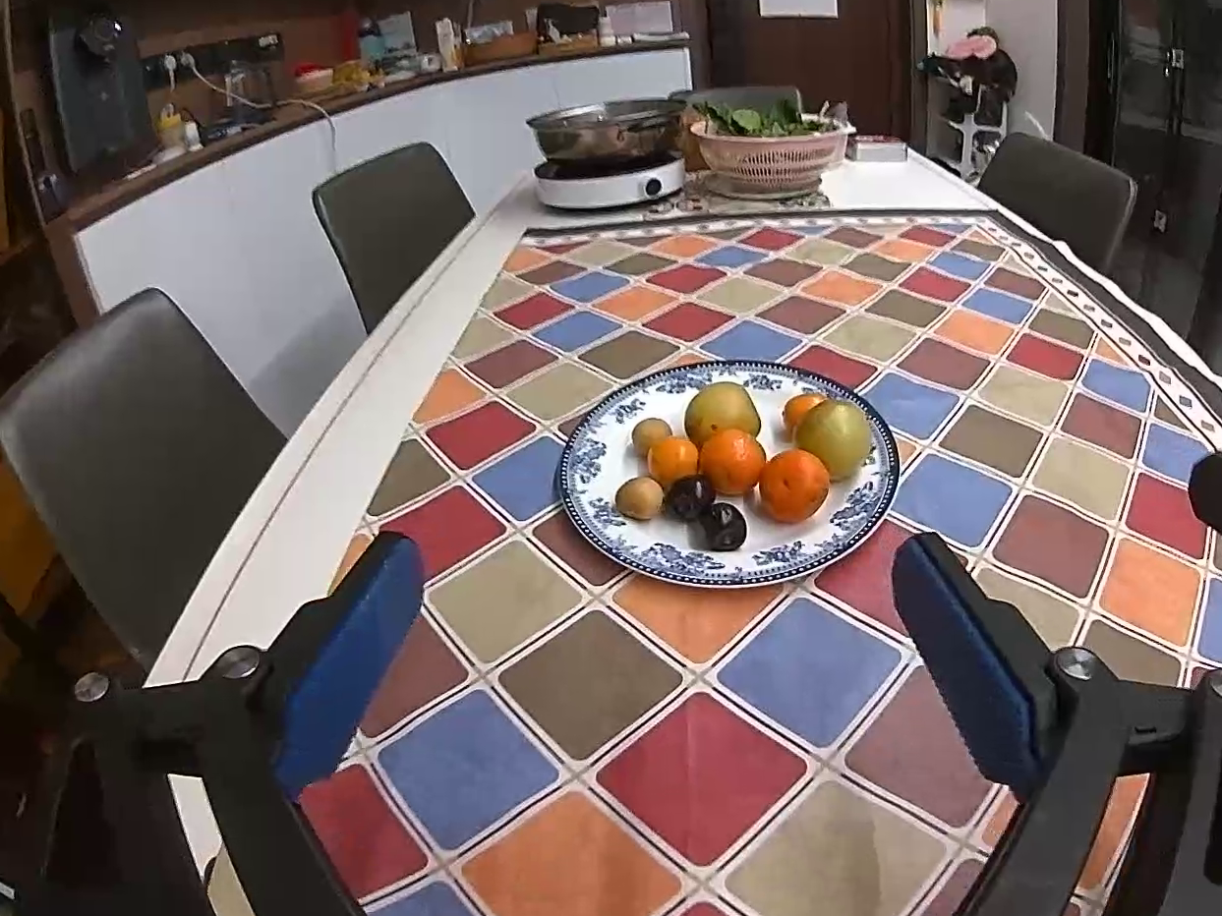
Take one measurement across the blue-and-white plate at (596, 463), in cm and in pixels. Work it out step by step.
Actual span ≈ 21.9 cm
Edges: (557, 474), (899, 474)
Span in pixels = 899 - 557 = 342 px
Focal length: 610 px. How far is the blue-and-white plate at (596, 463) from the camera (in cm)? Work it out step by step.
Depth = focal length × actual span / span in pixels = 610 × 21.9 / 342 = 39.1 cm
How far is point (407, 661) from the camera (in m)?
0.278
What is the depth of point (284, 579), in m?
0.329
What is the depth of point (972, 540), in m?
0.316
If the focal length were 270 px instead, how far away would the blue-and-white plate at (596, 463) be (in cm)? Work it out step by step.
Depth = focal length × actual span / span in pixels = 270 × 21.9 / 342 = 17.3 cm
